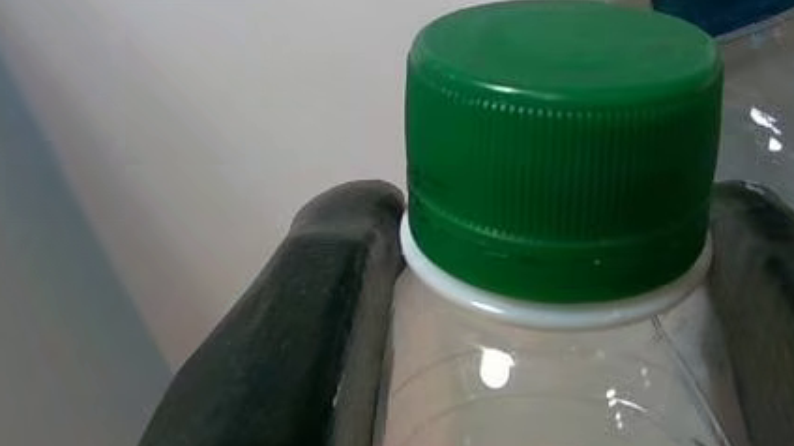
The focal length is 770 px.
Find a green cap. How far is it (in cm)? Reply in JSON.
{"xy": [562, 117], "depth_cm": 6.3}
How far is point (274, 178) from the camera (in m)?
0.151
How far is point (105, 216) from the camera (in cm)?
14.7
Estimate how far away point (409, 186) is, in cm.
7.8
